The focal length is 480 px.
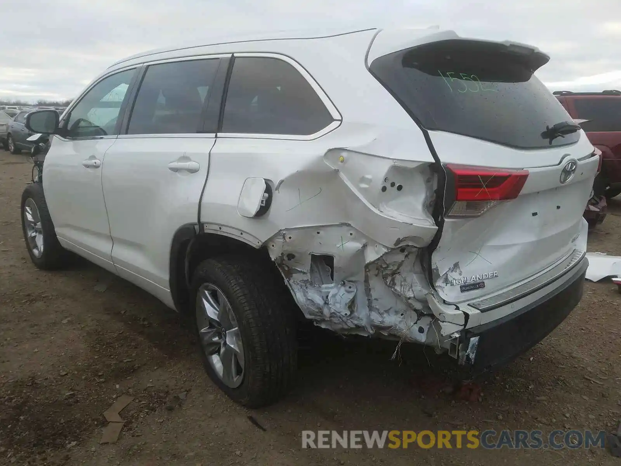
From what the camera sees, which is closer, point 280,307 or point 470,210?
point 470,210

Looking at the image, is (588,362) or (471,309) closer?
(471,309)

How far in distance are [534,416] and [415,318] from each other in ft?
3.79

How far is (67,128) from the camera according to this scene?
4016 millimetres

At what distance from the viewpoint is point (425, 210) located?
1.90 meters

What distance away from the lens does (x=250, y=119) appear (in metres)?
2.50

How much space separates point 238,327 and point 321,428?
2.23ft

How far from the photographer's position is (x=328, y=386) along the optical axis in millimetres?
2854

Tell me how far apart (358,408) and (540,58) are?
2.15 meters

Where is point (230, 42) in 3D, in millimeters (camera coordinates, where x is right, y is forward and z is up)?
(-457, 2775, 1091)

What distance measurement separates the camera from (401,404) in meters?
2.71

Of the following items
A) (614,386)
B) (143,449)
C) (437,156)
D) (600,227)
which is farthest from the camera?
(600,227)

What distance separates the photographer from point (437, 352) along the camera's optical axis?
204 cm

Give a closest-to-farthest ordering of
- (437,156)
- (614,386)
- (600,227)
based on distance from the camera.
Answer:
(437,156), (614,386), (600,227)

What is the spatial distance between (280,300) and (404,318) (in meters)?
0.68

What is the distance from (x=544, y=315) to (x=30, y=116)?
4128 millimetres

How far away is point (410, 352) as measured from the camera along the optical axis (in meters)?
3.13

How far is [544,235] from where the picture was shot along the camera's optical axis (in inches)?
92.4

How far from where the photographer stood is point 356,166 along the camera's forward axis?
77.1 inches

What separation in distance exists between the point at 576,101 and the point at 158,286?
7.21 m

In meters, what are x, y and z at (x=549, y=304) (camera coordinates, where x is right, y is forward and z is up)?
(1.15, 2.34, -0.34)

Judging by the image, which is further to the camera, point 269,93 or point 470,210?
point 269,93

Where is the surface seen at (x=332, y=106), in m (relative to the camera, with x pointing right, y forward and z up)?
(0.10, 2.17, 0.57)
